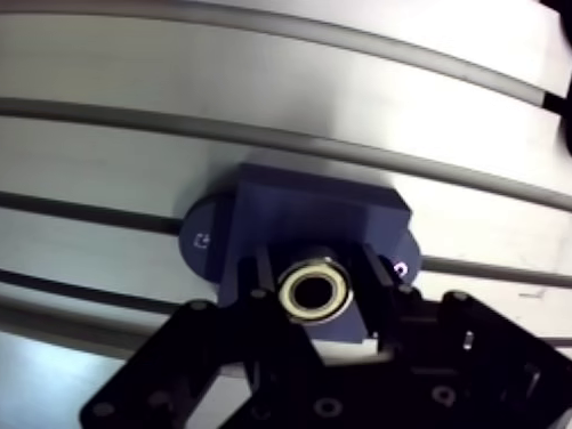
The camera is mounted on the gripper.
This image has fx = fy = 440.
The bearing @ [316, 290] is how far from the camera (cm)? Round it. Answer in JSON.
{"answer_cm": 18}

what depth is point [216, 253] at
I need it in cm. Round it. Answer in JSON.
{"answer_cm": 20}

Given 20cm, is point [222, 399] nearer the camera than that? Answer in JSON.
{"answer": false}

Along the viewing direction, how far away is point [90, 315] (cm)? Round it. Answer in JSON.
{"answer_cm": 23}

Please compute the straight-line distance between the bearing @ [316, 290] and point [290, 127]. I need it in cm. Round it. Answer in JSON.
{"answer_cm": 7}

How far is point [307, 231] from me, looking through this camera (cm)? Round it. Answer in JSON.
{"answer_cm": 18}

